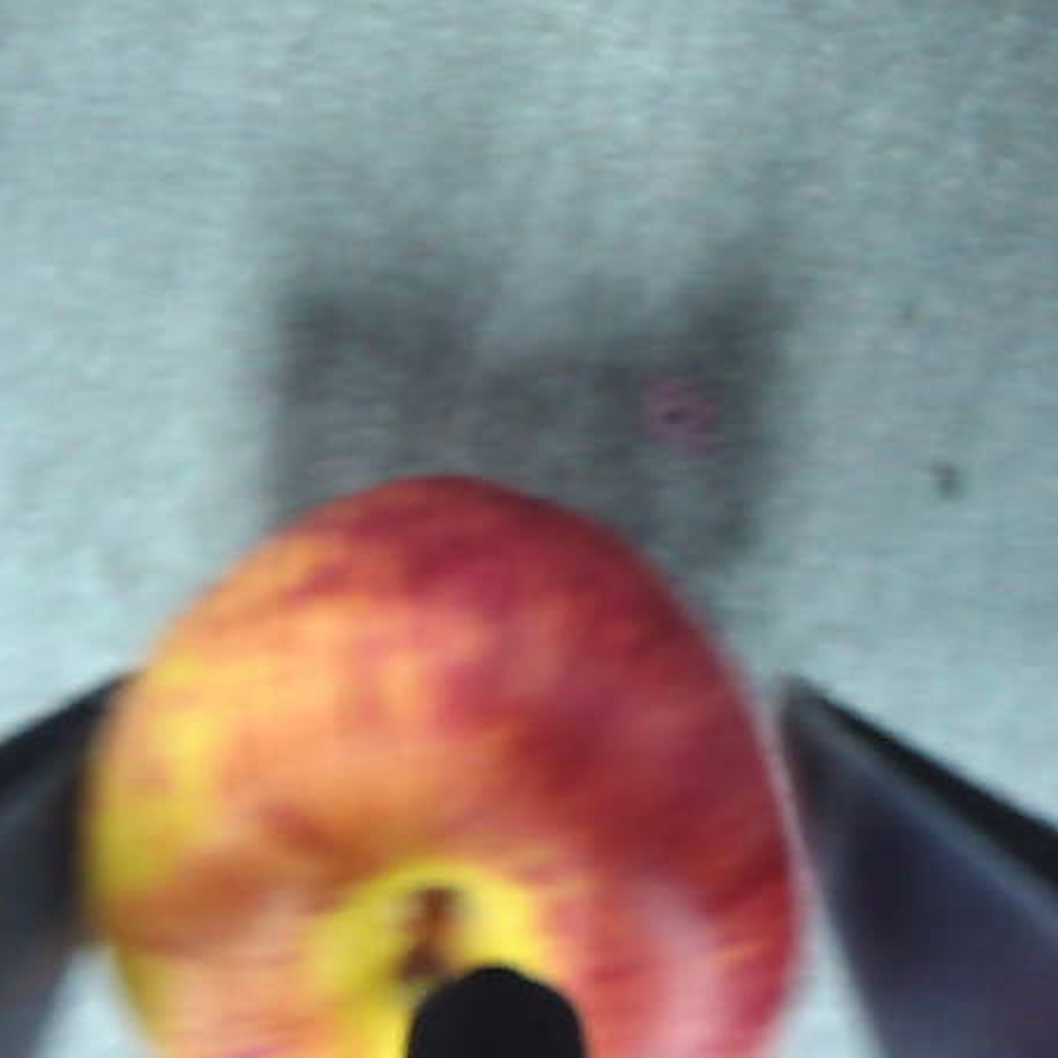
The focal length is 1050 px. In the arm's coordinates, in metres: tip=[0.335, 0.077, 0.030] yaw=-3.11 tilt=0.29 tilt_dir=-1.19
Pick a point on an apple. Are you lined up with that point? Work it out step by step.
Apple: at (441, 744)
Going straight down, the gripper lands at: (481, 698)
Gap right in the image ≈ 0.000 m
Gap up in the image ≈ 0.010 m, ignoring height (the point only appears below the landing spot because of the viewpoint)
Image right, in the arm's axes = (cos(yaw), sin(yaw)) = (cos(-3.11), sin(-3.11)) = (-1.000, -0.032)
Image up, in the arm's axes = (-sin(yaw), cos(yaw)) = (0.032, -1.000)
Move = gap right · image right + gap up · image up = 0.000 · (-1.000, -0.032) + 0.010 · (0.032, -1.000) = (0.000, -0.010) m
Target = tip + move = (0.335, 0.077) + (0.000, -0.010) = (0.335, 0.067) m
Length of the move = √(0.000² + (-0.010)²) = 0.010 m
Lined up (within 0.02 m)? 0.010 < 0.02, so yes
